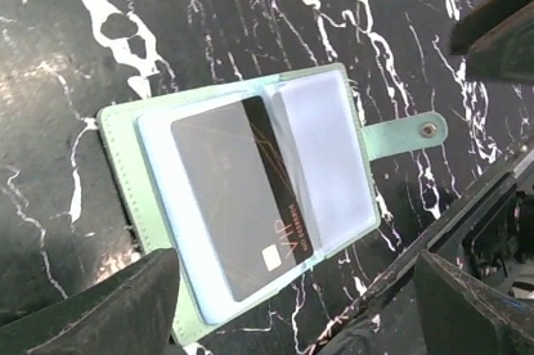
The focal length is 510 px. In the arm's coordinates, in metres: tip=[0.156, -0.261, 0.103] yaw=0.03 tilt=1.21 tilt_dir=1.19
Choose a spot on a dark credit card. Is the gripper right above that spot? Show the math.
Dark credit card: at (227, 144)
Spot straight below the gripper: (143, 269)
Error right in the image ≈ 0.031 m
Error up in the image ≈ 0.057 m
Image right, in the arm's axes = (cos(yaw), sin(yaw)) = (cos(0.03), sin(0.03)) = (1.000, 0.030)
Image up, in the arm's axes = (-sin(yaw), cos(yaw)) = (-0.030, 1.000)
Move = error right × image right + error up × image up = 0.031 × (1.000, 0.030) + 0.057 × (-0.030, 1.000) = (0.029, 0.058) m
Target = tip + move = (0.156, -0.261) + (0.029, 0.058) = (0.185, -0.203) m
Length of the move = √(0.029² + 0.058²) = 0.065 m
Lined up (within 0.02 m)? 0.065 ≥ 0.02, so no
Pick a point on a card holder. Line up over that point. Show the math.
Card holder: at (243, 174)
Spot straight below the gripper: (143, 269)
Error right in the image ≈ 0.040 m
Error up in the image ≈ 0.045 m
Image right, in the arm's axes = (cos(yaw), sin(yaw)) = (cos(0.03), sin(0.03)) = (1.000, 0.030)
Image up, in the arm's axes = (-sin(yaw), cos(yaw)) = (-0.030, 1.000)
Move = error right × image right + error up × image up = 0.040 × (1.000, 0.030) + 0.045 × (-0.030, 1.000) = (0.039, 0.046) m
Target = tip + move = (0.156, -0.261) + (0.039, 0.046) = (0.195, -0.215) m
Length of the move = √(0.039² + 0.046²) = 0.060 m
Lined up before the move (within 0.02 m)? 0.060 ≥ 0.02, so no
